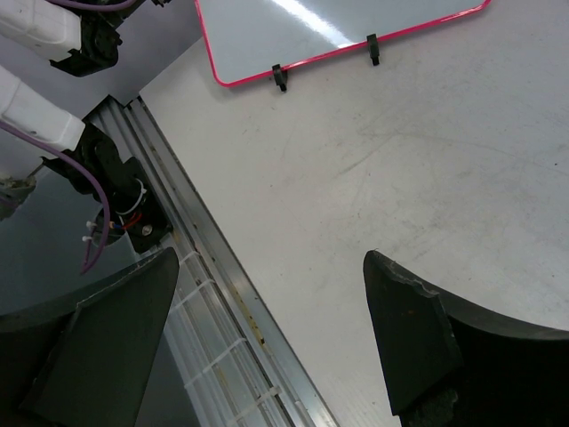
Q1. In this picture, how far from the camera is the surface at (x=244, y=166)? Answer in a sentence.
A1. The camera sees the surface at (x=244, y=166) at a depth of 0.529 metres.

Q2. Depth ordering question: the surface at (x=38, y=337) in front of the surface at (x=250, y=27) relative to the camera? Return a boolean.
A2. true

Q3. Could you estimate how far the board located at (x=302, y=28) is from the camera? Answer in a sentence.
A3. The z-distance from the camera to the board located at (x=302, y=28) is 0.528 metres.

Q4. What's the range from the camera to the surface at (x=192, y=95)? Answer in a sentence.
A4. Along the camera's viewing axis, the surface at (x=192, y=95) is 0.656 metres out.

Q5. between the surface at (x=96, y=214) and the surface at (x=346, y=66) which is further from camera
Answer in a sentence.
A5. Seen from the camera, of the surface at (x=96, y=214) and the surface at (x=346, y=66) the further one is the surface at (x=96, y=214).

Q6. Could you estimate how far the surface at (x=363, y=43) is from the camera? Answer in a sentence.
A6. The estimated depth of the surface at (x=363, y=43) from the camera is 0.495 metres.

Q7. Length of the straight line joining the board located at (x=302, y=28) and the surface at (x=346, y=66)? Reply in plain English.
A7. Straight-line distance, the board located at (x=302, y=28) to the surface at (x=346, y=66): 0.088 metres.

